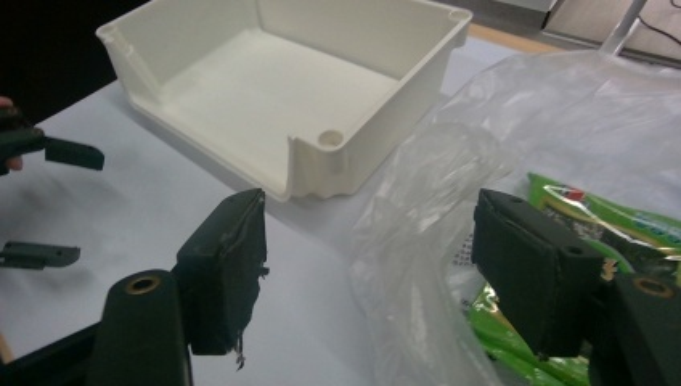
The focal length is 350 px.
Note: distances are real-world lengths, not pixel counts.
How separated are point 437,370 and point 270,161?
0.217 m

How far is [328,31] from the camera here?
38.9 cm

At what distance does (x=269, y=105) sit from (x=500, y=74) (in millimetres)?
220

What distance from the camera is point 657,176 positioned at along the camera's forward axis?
0.252m

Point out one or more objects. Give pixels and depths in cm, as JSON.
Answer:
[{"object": "bag", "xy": [498, 121], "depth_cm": 26.4}, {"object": "green packet", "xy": [611, 217], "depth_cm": 22.6}]

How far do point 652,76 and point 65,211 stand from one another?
0.457m

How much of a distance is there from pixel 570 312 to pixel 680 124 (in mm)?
225

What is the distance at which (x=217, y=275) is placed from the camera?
6.7 cm

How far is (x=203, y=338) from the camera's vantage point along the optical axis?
7.1cm

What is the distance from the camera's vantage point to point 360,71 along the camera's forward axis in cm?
38.2

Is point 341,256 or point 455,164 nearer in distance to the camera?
point 455,164

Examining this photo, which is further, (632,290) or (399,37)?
(399,37)

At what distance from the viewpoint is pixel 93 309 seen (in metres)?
0.250

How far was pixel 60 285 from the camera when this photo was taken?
26.3 centimetres

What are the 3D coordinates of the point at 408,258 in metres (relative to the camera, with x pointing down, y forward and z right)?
(0.031, 0.165, 0.033)

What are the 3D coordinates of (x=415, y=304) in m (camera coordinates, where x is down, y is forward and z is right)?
(0.054, 0.168, 0.036)

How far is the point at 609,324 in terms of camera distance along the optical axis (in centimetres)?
6.3

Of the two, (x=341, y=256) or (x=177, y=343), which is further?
(x=341, y=256)
